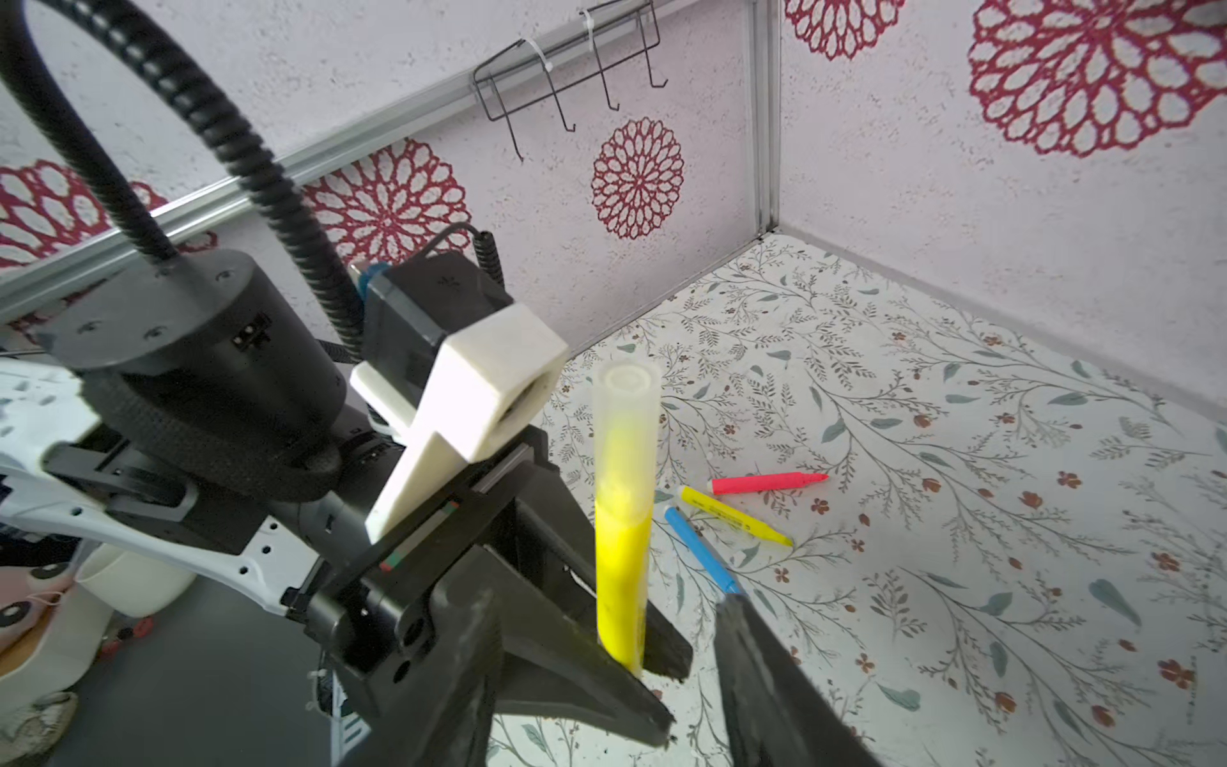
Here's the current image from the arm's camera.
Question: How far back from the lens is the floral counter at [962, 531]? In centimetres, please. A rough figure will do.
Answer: 39 cm

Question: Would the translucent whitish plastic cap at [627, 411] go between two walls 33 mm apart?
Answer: yes

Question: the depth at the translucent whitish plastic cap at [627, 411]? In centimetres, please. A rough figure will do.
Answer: 9 cm

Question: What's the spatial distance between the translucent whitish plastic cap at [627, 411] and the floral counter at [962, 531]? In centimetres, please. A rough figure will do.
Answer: 45 cm

